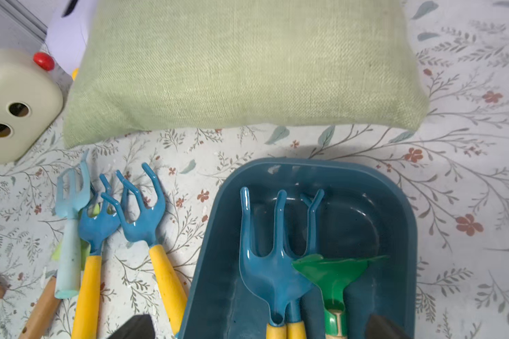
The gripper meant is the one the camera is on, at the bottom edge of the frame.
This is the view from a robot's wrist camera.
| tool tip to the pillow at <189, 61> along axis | 7.4 in |
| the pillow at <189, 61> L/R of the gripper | left |
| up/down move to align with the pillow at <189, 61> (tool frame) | up 3.9 in |
